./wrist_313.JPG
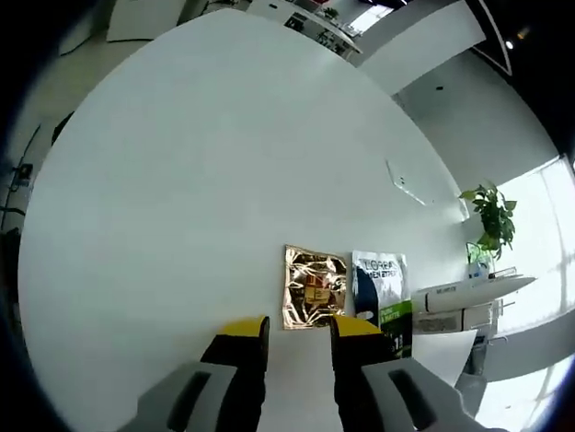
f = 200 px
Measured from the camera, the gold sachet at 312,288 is 13.8 centimetres away.
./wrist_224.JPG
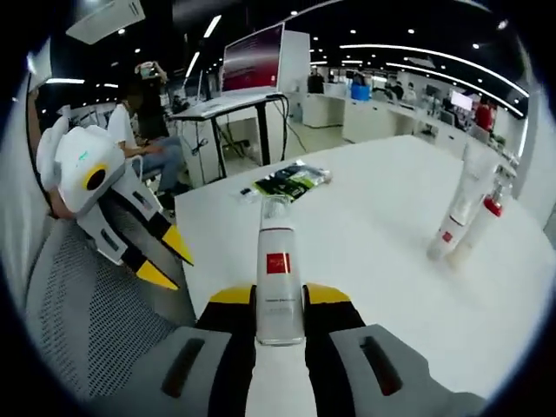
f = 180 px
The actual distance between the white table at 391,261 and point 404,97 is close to 576.9 centimetres.
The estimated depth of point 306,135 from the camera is 308.4 centimetres.
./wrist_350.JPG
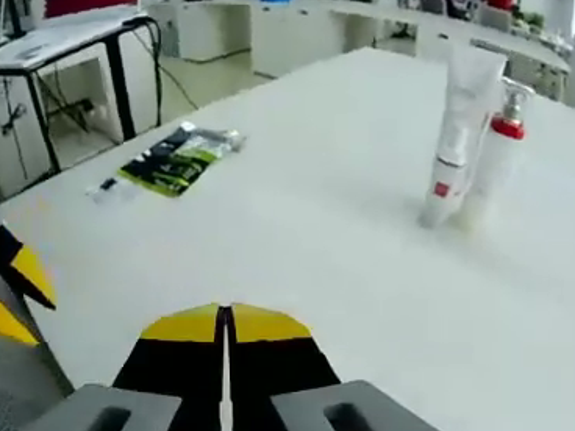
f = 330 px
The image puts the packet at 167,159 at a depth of 41.6 centimetres.
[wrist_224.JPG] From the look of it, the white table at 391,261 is 22.3 centimetres from the camera.
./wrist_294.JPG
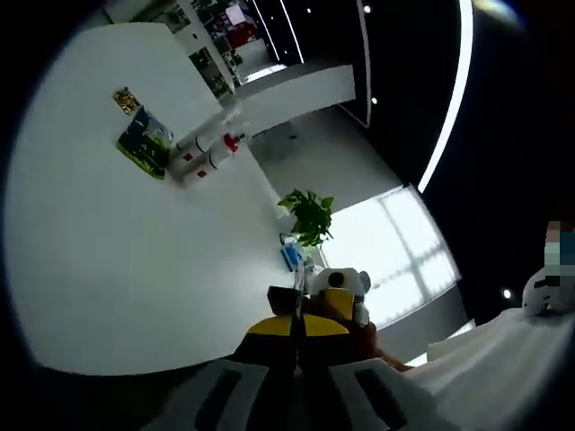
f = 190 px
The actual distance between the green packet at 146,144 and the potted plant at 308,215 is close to 97.3 centimetres.
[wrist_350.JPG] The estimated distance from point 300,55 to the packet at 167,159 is 257.8 centimetres.
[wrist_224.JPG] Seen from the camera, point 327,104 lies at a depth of 314.1 centimetres.
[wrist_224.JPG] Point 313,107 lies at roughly 316.6 centimetres from the camera.
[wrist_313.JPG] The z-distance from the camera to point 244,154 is 15.0 centimetres.
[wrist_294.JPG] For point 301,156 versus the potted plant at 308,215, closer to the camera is the potted plant at 308,215.
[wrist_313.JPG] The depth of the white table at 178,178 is 11.5 centimetres.
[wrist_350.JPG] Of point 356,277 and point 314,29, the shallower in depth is point 356,277.
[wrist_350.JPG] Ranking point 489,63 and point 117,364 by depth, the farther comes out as point 489,63.
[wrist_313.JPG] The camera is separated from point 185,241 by 10.5 centimetres.
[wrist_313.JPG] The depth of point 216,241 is 11.6 centimetres.
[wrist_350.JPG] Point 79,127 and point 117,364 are 231.4 centimetres apart.
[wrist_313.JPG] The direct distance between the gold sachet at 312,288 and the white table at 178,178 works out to 12.4 centimetres.
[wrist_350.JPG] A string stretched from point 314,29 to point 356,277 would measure 265.4 centimetres.
